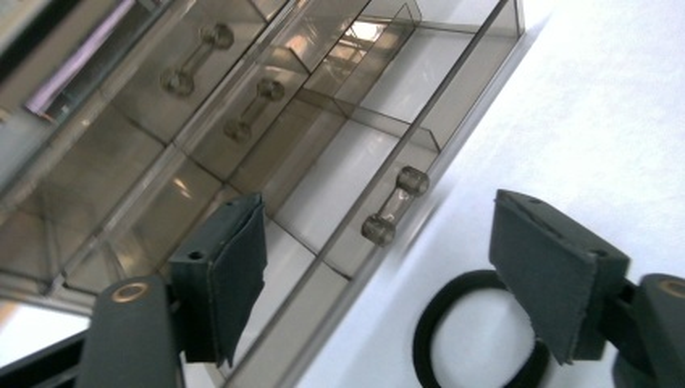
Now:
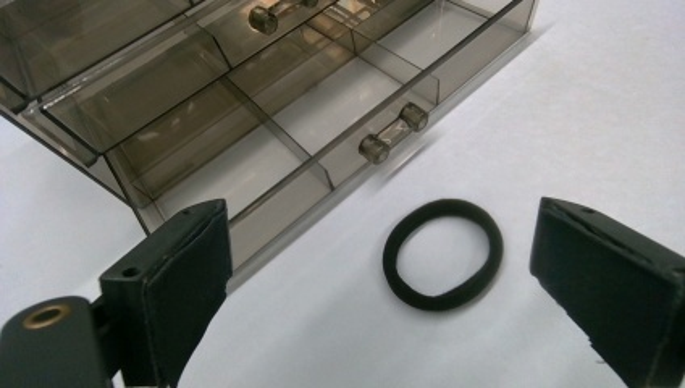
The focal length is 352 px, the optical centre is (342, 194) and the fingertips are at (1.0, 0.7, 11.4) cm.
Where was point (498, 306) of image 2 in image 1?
out of view
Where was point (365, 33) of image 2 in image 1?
[348, 96]
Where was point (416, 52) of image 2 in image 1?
[404, 99]
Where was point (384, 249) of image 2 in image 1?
[414, 342]
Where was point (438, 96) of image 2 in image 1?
[437, 144]
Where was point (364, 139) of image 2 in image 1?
[365, 223]
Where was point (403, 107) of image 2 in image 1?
[398, 174]
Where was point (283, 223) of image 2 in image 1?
[307, 332]
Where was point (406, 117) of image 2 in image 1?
[404, 184]
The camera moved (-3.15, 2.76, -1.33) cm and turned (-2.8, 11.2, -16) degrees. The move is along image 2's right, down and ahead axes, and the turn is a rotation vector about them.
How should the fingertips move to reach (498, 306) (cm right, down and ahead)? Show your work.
Match in image 1: out of view, so can't triangulate
Depth ≈ 12.8 cm
Right of the camera = (x - centre x) · depth / focal length = (498 - 342) · 12.8 / 352 = 5.7 cm
Down from the camera = (y - centre y) · depth / focal length = (306 - 194) · 12.8 / 352 = 4.1 cm
From the fingertips = (right, down, depth) - fingertips = (5.7, 4.1, 12.8) - (1.0, 0.7, 11.4) = (4.7, 3.4, 1.4) cm
Between the fingers? no
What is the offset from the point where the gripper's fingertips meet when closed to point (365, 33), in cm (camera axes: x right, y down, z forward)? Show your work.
Match in image 1: (348, 96)
Lens distortion: small
Without the rotation = (348, 96) rotated by (2.8, -11.2, 16) degrees = (309, 72)
Shift in x = 309 - 365 = -56 px
Pixels from centre = 309 - 342 = -33 px
Depth = (focal length · move right - pixels from centre · move ahead) / shift = (352 · (-3.15) - (-33) · (-1.33)) / (-56) = (-1108.8 - 43.89) / (-56) = -1152.69 / (-56) = 20.6 cm
Right of the camera = (x - centre x) · depth / focal length = (365 - 342) · 20.6 / 352 = 1.3 cm
Down from the camera = (y - centre y) · depth / focal length = (33 - 194) · 20.6 / 352 = -9.4 cm
From the fingertips = (right, down, depth) - fingertips = (1.3, -9.4, 20.6) - (1.0, 0.7, 11.4) = (0.3, -10.1, 9.2) cm
Between the fingers? no
